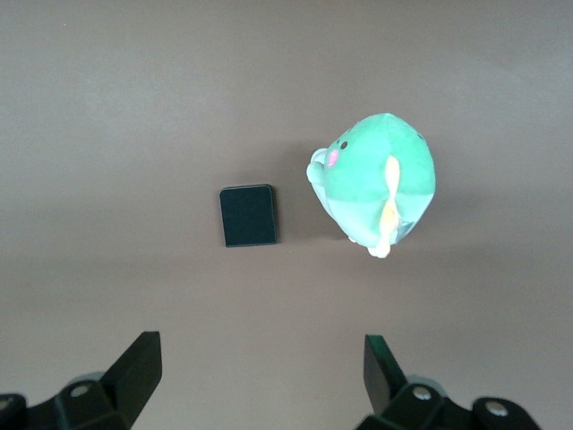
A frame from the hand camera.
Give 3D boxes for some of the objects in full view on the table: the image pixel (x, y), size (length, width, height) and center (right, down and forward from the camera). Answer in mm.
- turquoise plush toy: [376, 181], [108, 100, 182], [83, -45, 379] mm

